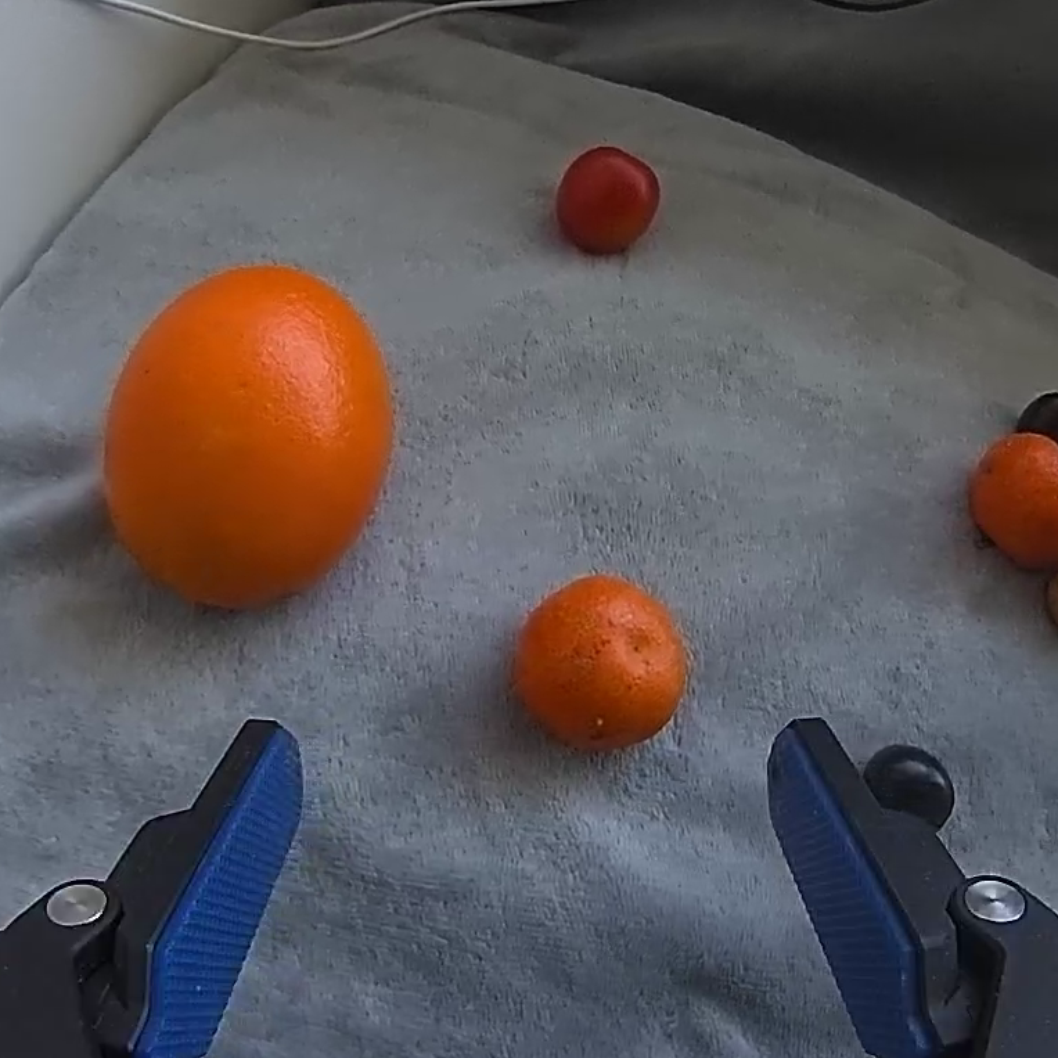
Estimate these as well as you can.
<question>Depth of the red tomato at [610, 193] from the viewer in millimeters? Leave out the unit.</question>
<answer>243</answer>
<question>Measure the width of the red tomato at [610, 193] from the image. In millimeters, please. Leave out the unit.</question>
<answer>30</answer>
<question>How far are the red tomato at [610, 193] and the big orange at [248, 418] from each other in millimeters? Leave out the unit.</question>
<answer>142</answer>
